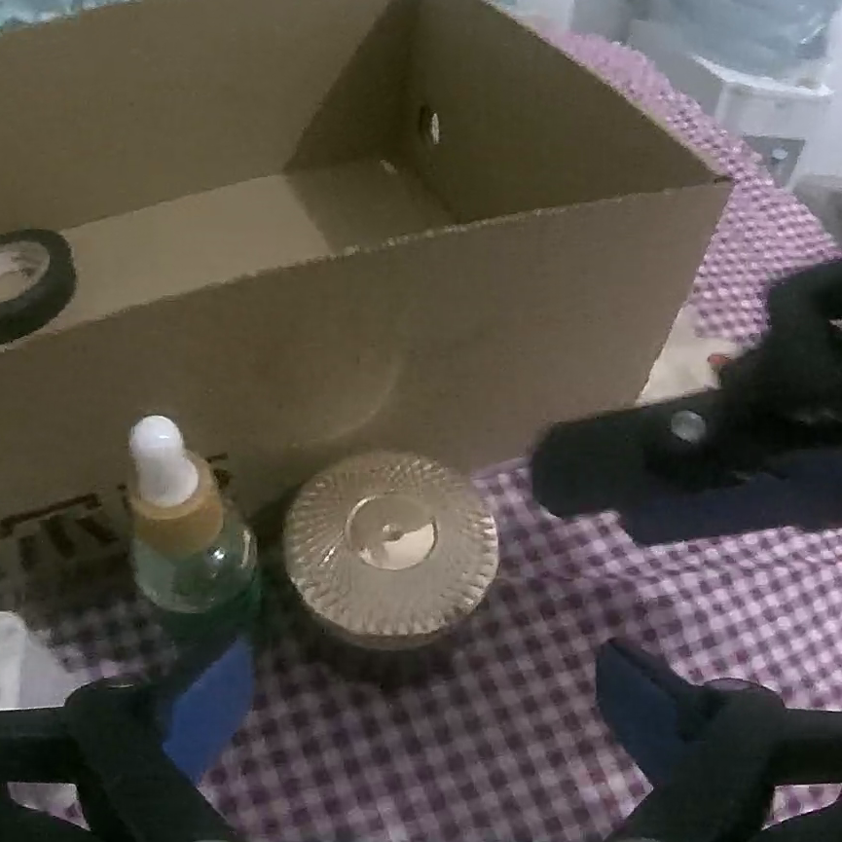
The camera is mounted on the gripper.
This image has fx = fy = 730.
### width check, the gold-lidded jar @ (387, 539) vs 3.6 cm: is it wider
Yes.

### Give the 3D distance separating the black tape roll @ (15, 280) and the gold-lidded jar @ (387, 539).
214 mm.

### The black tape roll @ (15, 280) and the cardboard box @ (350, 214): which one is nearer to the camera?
The black tape roll.

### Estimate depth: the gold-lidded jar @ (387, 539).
178 mm.

